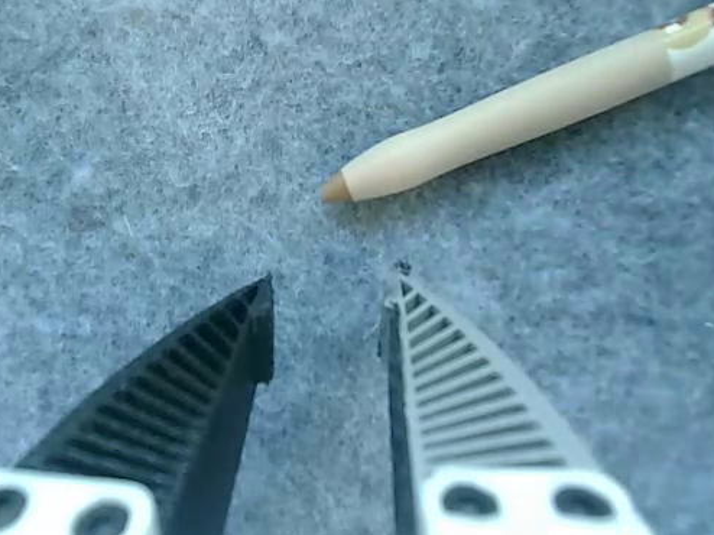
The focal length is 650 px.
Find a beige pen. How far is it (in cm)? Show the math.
Location: (538, 109)
Edges: (533, 78), (554, 130)
Apparent size = sqrt((554 - 533)^2 + (130 - 78)^2) = 56 px
Actual size: about 1.3 cm
Depth = focal length * actual size / apparent size = 650 * 1.3 / 56 = 15.1 cm
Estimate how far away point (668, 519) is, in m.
0.14
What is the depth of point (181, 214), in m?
0.17
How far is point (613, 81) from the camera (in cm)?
14.3
